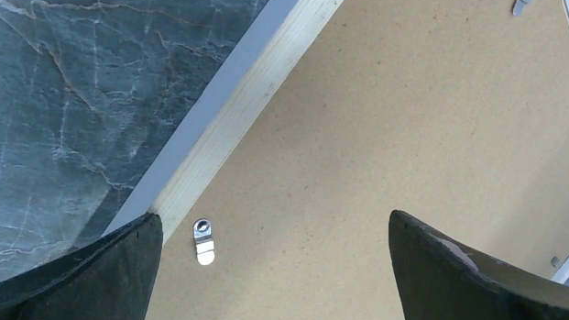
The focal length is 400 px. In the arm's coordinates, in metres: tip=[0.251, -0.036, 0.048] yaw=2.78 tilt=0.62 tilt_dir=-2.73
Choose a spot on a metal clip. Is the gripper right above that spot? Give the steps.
Metal clip: pixel (202, 226)
Going straight down, the gripper lands at: (237, 182)
Error right in the image ≈ -0.018 m
Error up in the image ≈ -0.017 m
Image right, in the arm's axes = (cos(yaw), sin(yaw)) = (cos(2.78), sin(2.78)) = (-0.935, 0.354)
Image up, in the arm's axes = (-sin(yaw), cos(yaw)) = (-0.354, -0.935)
Move = error right * image right + error up * image up = -0.018 * (-0.935, 0.354) + (-0.017) * (-0.354, -0.935) = (0.023, 0.010) m
New position = tip + move = (0.251, -0.036) + (0.023, 0.010) = (0.274, -0.026) m
Distance to move = sqrt(0.023^2 + 0.010^2) = 0.025 m
Lined up (within 0.02 m)? 0.025 >= 0.02, so no
